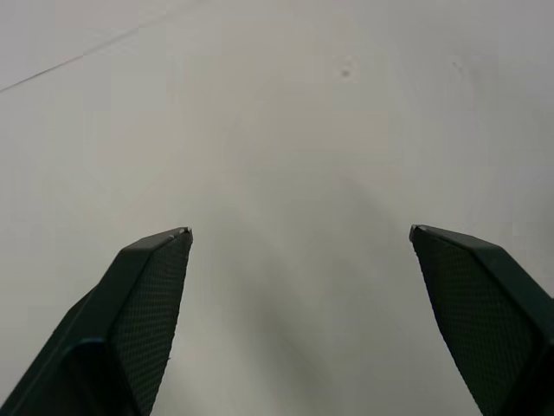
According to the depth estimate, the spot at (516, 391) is 6 cm from the camera.
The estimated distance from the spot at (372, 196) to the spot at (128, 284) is 14 cm.
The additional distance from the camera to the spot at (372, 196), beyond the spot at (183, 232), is 8 cm.
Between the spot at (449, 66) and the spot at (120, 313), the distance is 25 cm.
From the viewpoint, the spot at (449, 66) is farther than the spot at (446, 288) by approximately 14 cm.
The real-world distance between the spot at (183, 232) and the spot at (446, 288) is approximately 7 cm.
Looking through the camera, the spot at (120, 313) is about 6 cm away.
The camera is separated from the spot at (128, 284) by 6 cm.
